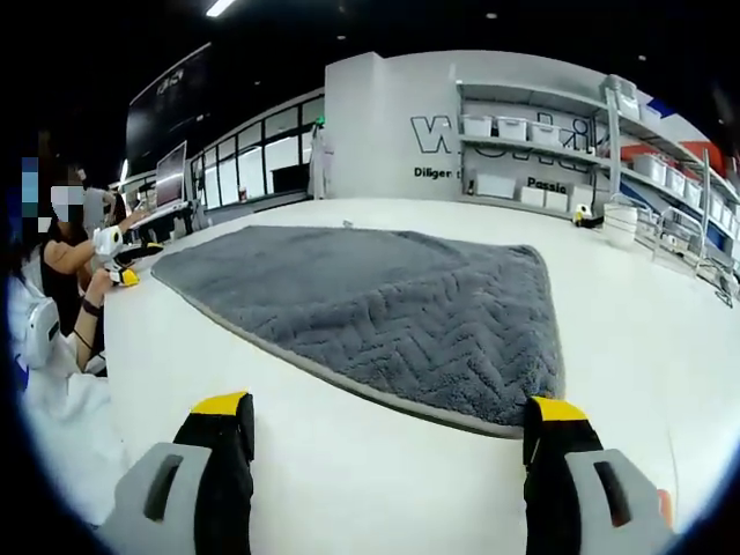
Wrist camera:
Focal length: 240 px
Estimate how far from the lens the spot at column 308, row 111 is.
I'd estimate 127.4 in.
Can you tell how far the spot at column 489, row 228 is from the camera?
Roughly 20.3 in.
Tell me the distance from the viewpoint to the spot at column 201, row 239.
Roughly 22.8 in from the viewpoint.
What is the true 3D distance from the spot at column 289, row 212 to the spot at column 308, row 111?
About 145.8 in, straight-line.
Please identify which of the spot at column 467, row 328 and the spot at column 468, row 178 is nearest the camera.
I'd say the spot at column 467, row 328.
